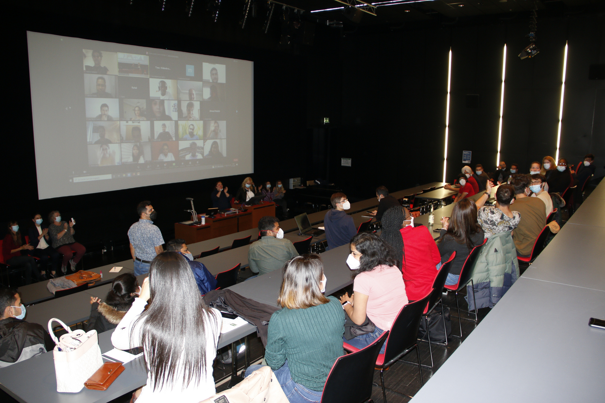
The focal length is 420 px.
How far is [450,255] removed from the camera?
12.7ft

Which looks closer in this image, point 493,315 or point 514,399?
point 514,399

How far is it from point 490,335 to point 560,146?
10.2 meters

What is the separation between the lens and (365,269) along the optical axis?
281 cm

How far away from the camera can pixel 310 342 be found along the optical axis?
206cm

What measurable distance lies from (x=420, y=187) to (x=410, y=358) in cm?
727

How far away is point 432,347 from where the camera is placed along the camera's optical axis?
12.4 feet

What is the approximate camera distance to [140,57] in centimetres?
778

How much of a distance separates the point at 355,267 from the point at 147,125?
20.7ft

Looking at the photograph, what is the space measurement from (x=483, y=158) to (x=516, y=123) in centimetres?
119

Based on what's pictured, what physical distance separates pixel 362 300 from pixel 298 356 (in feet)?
2.40

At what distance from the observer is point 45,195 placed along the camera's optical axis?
6.91 metres

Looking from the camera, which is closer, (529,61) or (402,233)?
(402,233)

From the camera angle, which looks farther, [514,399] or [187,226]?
[187,226]

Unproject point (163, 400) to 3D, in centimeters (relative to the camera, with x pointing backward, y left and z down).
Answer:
(-177, 59, 85)

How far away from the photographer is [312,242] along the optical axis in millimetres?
5672

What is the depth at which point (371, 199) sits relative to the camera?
28.0ft

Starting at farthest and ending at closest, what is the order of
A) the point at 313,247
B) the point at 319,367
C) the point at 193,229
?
the point at 193,229, the point at 313,247, the point at 319,367

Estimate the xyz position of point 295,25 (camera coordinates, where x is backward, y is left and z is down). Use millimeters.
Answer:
(-10242, 172, -4314)

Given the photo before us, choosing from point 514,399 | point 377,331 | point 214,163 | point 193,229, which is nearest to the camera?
point 514,399

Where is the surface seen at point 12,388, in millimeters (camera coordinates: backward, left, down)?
(-2023, 1407, 905)

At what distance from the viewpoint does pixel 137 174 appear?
812cm

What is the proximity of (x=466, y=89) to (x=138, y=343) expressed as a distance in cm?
1158
